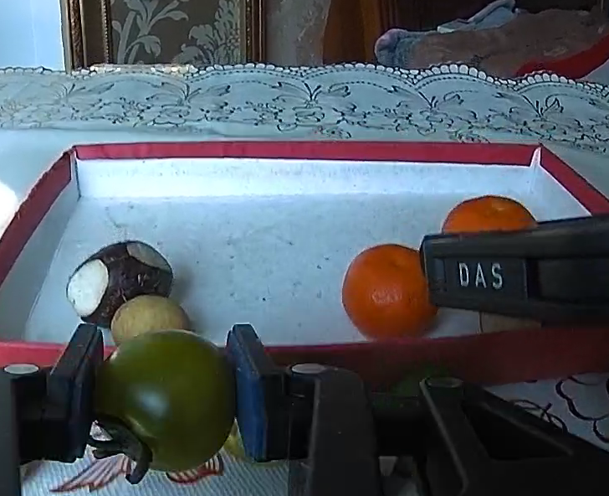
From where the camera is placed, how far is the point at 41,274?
0.948ft

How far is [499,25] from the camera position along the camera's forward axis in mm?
1505

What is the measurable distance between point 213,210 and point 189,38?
0.741 metres

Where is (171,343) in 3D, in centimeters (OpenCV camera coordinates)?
(-2.8, 2.1, 13.3)

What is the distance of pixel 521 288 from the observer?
0.182m

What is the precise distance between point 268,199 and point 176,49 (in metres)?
0.713

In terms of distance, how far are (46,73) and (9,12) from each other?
260 mm

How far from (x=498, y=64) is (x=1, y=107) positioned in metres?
0.923

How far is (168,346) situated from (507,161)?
331 mm

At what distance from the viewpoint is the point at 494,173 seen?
407 millimetres

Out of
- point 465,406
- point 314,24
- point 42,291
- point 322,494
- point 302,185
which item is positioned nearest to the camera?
point 322,494

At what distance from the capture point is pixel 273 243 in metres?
0.342

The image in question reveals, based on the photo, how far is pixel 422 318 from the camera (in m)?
0.260

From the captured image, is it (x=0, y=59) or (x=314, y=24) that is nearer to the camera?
(x=0, y=59)

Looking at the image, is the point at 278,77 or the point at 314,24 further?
the point at 314,24

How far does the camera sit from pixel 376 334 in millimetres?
261

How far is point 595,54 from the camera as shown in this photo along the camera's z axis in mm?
1522

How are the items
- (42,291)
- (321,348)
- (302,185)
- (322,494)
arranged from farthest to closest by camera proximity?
(302,185) > (42,291) > (321,348) > (322,494)

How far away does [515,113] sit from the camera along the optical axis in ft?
1.980

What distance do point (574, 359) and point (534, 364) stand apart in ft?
0.069

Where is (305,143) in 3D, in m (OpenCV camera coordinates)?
(0.001, -0.064, 0.386)

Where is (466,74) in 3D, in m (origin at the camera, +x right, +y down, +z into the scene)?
(0.188, -0.187, 0.674)

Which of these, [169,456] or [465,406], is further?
[169,456]
